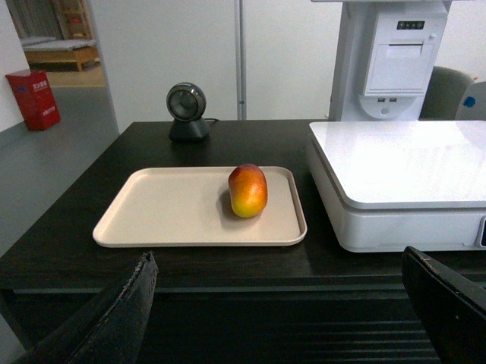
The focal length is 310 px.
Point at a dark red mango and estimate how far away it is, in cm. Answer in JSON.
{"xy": [248, 189], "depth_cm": 44.7}
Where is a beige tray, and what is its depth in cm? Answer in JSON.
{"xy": [167, 209], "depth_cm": 49.0}
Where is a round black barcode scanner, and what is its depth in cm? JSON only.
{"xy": [188, 112], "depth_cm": 71.4}
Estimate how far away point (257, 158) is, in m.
0.652
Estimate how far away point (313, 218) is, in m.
0.467
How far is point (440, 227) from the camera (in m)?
0.363
